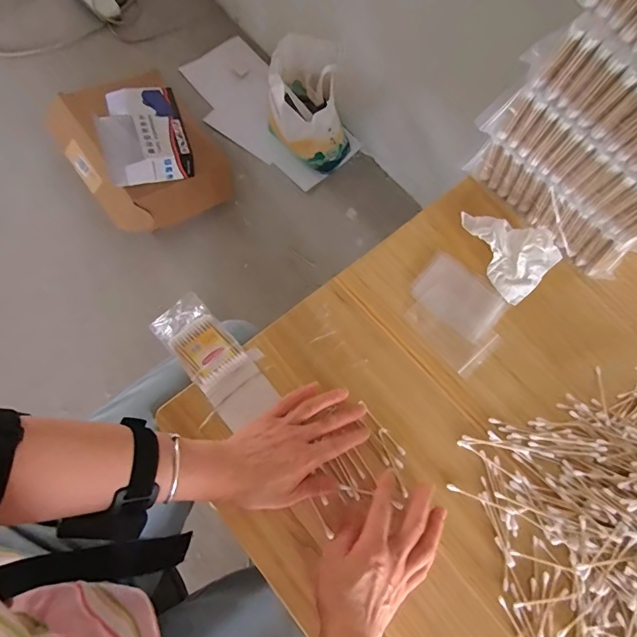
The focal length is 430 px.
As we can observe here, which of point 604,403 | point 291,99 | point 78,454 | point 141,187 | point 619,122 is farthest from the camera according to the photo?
point 141,187

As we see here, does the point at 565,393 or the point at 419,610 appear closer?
the point at 419,610

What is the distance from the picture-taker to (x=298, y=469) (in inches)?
16.98

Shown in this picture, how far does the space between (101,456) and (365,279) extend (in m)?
0.364

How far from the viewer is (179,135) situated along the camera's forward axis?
4.447 ft

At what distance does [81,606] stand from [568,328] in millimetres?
601

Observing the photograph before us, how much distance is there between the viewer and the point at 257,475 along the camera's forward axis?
0.423 metres

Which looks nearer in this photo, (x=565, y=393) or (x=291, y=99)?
(x=565, y=393)

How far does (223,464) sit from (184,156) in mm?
1161

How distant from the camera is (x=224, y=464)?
41.8 cm

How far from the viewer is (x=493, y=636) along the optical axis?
1.483ft

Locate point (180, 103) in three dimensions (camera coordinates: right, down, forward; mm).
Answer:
(-600, -931, 1879)

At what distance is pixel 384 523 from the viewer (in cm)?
42.5

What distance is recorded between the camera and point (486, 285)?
55.6 centimetres

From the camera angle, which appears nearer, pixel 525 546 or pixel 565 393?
pixel 525 546

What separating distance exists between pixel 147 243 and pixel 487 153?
3.915 ft

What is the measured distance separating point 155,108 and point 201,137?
261mm

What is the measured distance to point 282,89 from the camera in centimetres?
124.3

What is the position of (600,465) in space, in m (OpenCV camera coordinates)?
(0.326, 0.170, 0.500)

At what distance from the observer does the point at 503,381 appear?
1.772 feet

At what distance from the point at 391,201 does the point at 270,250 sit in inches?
16.36

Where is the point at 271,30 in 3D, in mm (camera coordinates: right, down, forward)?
(-250, -1519, 2282)

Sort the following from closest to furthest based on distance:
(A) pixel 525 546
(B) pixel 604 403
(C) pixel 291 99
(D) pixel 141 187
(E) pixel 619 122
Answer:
(E) pixel 619 122 → (A) pixel 525 546 → (B) pixel 604 403 → (C) pixel 291 99 → (D) pixel 141 187
